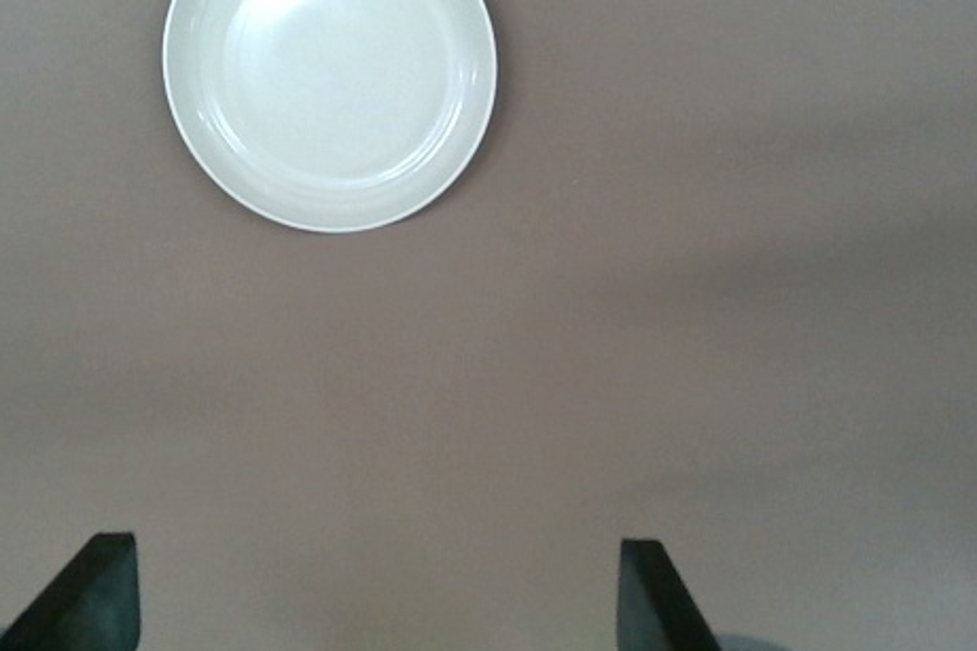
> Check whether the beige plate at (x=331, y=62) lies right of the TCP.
No
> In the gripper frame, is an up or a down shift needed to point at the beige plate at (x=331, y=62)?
up
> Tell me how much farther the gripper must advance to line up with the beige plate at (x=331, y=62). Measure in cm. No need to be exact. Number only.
36
